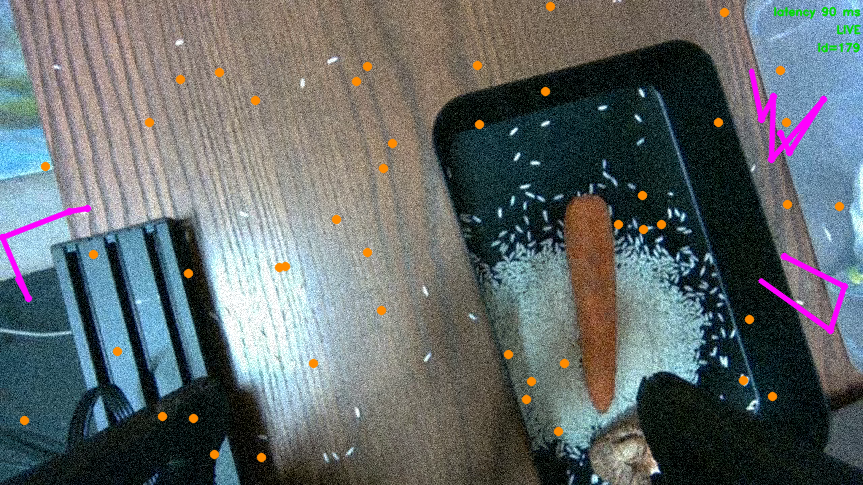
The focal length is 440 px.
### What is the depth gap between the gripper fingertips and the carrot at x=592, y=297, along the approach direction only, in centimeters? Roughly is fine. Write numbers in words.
Fifteen centimetres.

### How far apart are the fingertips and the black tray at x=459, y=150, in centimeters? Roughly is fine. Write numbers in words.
Twenty-one centimetres.

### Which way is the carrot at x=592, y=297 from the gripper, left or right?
Right.

